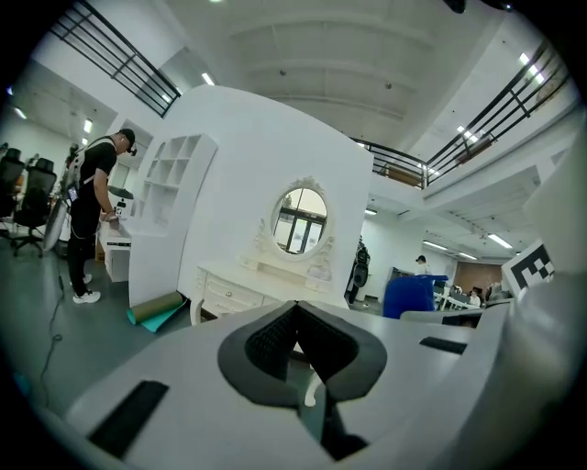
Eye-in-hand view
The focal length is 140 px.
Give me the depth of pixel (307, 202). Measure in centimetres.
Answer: Approximately 113.5cm
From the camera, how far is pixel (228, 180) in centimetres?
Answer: Approximately 125.5cm
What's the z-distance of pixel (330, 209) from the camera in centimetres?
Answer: Approximately 105.2cm
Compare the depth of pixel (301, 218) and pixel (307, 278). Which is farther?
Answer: Pixel (301, 218)
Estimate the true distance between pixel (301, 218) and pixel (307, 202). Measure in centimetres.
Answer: Approximately 14.9cm
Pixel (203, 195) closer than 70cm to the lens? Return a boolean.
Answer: False
